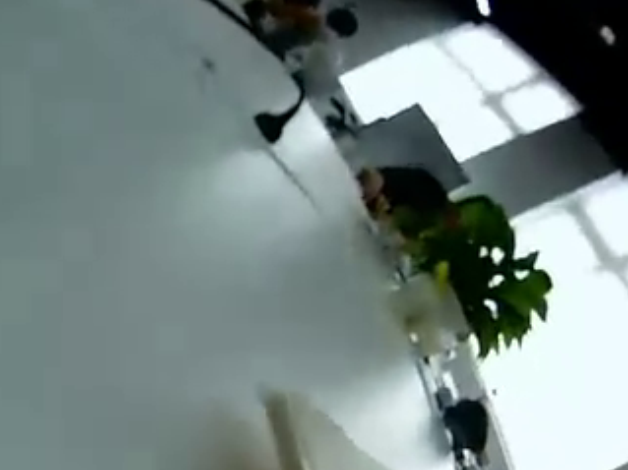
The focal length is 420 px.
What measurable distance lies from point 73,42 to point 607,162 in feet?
10.76

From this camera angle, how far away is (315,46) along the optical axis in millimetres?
2301

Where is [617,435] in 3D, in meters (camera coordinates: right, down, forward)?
(1.798, 1.074, 1.711)

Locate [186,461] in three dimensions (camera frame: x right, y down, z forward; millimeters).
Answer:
(-39, 65, 104)

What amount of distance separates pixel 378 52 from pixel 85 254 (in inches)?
177.96

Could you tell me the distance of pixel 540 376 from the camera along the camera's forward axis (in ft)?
6.84

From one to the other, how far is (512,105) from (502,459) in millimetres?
2769

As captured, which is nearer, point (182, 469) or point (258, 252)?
point (182, 469)

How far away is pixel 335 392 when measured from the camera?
10.06 inches

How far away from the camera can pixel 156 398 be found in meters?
0.11

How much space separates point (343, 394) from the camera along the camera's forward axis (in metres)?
0.27

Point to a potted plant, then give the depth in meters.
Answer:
[481,264], 0.897 meters

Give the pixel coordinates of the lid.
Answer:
[323, 451]

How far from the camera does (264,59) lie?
29.16 inches

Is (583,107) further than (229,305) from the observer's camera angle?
Yes

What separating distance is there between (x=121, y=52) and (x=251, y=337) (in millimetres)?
170

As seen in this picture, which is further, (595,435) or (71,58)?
(595,435)

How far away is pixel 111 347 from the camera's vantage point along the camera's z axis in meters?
0.10

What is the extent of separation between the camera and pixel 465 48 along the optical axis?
366.0 centimetres
